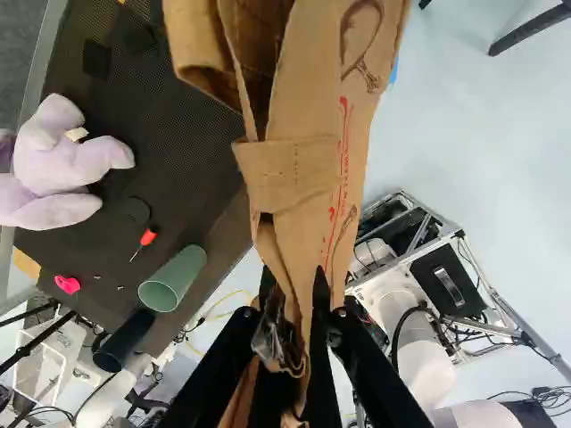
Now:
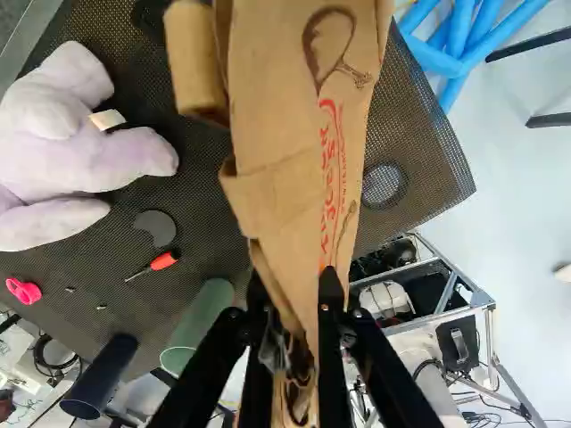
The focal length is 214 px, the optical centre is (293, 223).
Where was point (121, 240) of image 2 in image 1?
[119, 228]
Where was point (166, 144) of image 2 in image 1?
[122, 145]
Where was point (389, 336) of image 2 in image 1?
[364, 282]
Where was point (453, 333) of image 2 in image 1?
[437, 273]
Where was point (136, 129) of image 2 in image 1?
[99, 138]
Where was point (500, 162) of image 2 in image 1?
[474, 100]
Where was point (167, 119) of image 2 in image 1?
[121, 129]
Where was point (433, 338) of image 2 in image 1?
[409, 277]
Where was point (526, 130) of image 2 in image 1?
[490, 59]
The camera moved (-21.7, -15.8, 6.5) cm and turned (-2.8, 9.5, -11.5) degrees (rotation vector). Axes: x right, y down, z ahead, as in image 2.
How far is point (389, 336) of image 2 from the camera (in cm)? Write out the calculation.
Match in image 1: (364, 282)
Lens distortion: small
Corrected for the turn = (364, 282) rotated by (2.8, -9.5, 11.5) degrees = (315, 278)
Shift in x = 315 - 389 = -74 px
Pixels from centre = 315 - 293 = 22 px
Depth = (focal length · move right - pixels from centre · move ahead) / shift = (214 · (-21.7) - 22 · 6.5) / (-74) = (-4643.8 - 143) / (-74) = -4786.8 / (-74) = 64.7 cm
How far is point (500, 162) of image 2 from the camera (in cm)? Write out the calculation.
Match in image 1: (474, 100)
Lens distortion: small
Corrected for the turn = (474, 100) rotated by (2.8, -9.5, 11.5) degrees = (442, 134)
Shift in x = 442 - 500 = -58 px
Pixels from centre = 442 - 293 = 149 px
Depth = (focal length · move right - pixels from centre · move ahead) / shift = (214 · (-21.7) - 149 · 6.5) / (-58) = (-4643.8 - 968.5) / (-58) = -5612.3 / (-58) = 96.8 cm
